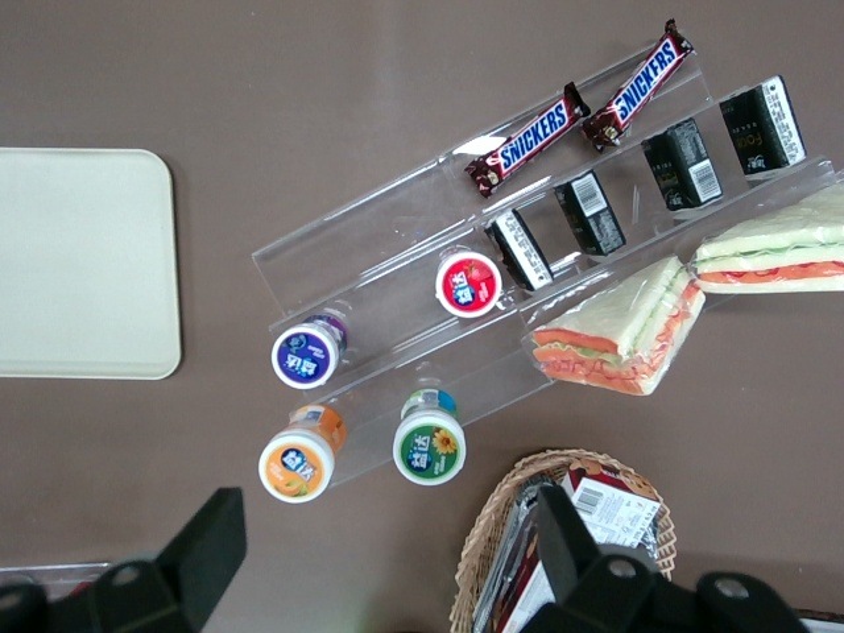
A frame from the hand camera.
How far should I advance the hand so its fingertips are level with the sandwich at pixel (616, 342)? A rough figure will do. Close to 0.19 m.
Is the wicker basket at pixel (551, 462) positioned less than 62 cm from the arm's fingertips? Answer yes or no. Yes
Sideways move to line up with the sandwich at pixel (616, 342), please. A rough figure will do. It's 0.14 m right.
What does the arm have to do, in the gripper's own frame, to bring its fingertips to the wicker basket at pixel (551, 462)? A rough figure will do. You'd move 0.15 m right, 0.16 m down and 0.39 m forward.
